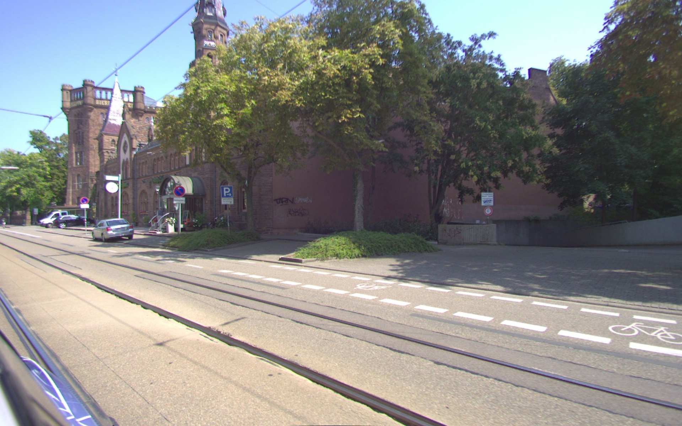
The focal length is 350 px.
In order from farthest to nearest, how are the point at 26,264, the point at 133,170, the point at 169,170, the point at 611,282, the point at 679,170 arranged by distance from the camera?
the point at 133,170, the point at 169,170, the point at 679,170, the point at 26,264, the point at 611,282

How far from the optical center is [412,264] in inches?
435

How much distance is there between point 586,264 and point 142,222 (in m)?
37.4

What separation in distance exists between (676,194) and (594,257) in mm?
13150

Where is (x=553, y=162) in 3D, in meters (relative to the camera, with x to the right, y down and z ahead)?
(12.32, -2.74, 20.08)

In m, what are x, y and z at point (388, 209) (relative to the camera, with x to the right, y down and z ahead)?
(4.10, -0.19, 27.53)

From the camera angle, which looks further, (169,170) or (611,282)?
(169,170)

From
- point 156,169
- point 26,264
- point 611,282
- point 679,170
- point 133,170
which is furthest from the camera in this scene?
point 133,170

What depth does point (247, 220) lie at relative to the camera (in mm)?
24784

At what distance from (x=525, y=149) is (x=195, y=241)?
16428 mm

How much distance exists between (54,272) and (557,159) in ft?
76.9

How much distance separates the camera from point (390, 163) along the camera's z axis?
22551mm

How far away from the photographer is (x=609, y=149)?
18662 millimetres

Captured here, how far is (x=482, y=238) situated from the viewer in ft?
53.5

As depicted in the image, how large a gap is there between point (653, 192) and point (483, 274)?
2321cm

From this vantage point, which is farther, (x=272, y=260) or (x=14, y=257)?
(x=14, y=257)

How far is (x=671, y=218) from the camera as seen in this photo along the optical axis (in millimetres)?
17266

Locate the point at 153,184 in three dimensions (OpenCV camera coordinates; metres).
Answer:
(-18.46, -2.66, 35.87)

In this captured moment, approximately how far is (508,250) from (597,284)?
675 cm

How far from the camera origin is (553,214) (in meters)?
34.1

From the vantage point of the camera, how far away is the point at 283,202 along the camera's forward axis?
80.3 ft

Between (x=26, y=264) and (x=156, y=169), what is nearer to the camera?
(x=26, y=264)

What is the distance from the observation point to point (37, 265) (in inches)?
459
